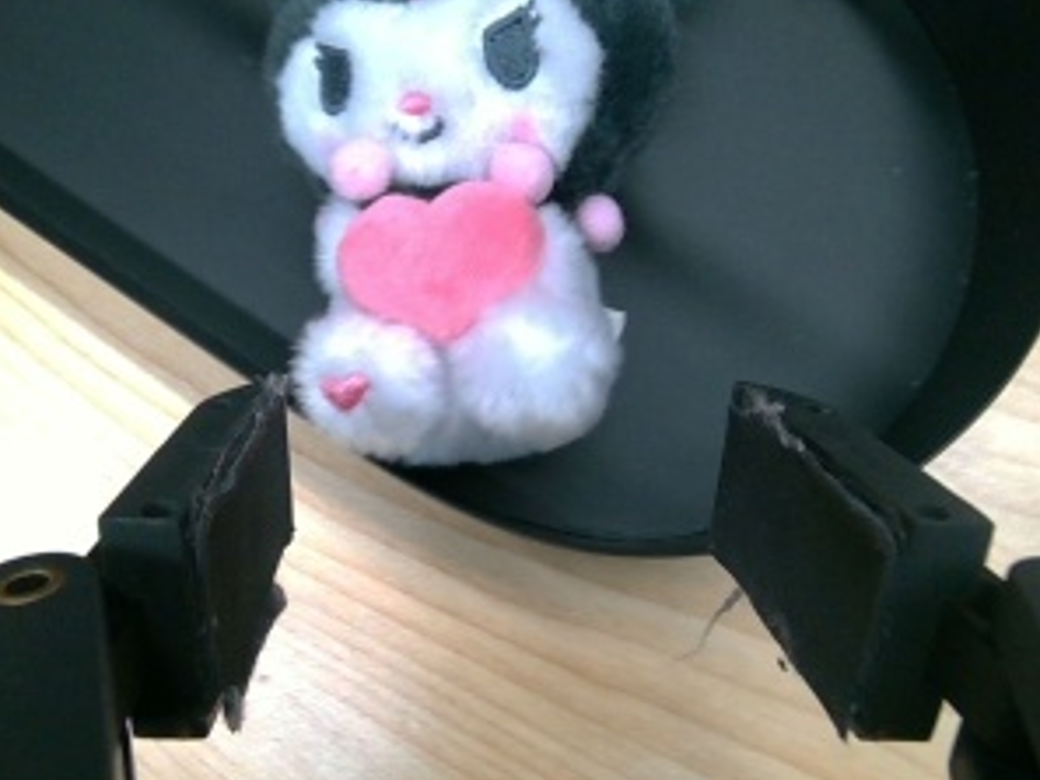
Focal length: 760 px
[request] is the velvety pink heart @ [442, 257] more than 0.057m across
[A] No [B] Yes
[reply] [A] No
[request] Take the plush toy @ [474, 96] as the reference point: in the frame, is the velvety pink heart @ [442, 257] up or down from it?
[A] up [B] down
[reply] [B] down
